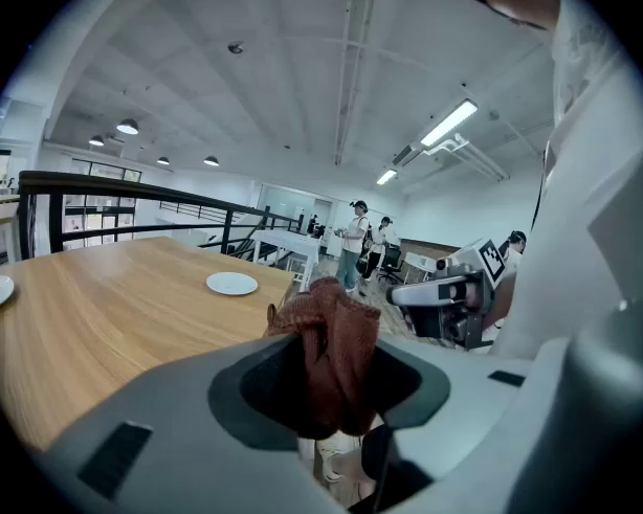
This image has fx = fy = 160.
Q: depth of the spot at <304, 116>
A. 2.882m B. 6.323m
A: A. 2.882m
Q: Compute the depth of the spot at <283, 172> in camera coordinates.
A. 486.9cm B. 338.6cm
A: A. 486.9cm
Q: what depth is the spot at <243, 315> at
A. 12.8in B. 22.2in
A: A. 12.8in
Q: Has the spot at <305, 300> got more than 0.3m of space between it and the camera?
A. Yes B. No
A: B. No
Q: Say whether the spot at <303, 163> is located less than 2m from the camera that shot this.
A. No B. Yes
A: A. No
